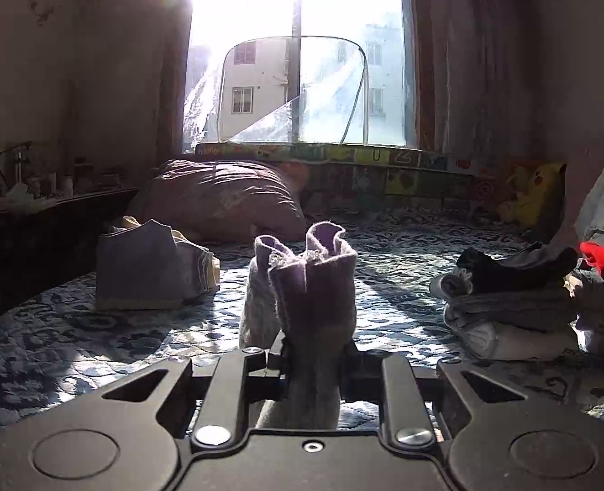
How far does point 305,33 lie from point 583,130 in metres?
1.584

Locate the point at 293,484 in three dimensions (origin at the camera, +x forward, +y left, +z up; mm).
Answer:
(48, 2, -41)

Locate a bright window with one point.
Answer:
[299,54]

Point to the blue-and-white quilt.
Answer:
(62, 342)

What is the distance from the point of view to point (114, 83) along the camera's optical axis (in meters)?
1.670

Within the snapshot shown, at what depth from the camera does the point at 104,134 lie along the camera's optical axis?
173.6 centimetres

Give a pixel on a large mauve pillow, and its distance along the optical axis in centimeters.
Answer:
(222,200), 121.1 centimeters

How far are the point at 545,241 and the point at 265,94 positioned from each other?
62.81 inches

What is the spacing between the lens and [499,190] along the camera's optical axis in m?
1.700

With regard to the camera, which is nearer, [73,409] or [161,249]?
[73,409]

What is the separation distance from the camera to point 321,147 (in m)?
1.702

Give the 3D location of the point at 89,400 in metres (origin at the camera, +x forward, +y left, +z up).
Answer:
(0.064, 0.052, -0.037)

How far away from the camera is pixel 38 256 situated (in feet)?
3.262

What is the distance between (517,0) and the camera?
4.506 ft

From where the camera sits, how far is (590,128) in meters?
1.126

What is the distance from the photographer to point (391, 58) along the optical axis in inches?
66.61

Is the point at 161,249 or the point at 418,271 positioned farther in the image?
the point at 418,271

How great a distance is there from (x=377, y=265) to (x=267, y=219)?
0.471 m

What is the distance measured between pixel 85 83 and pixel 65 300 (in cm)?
175.7

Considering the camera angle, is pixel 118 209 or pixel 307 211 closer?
pixel 118 209
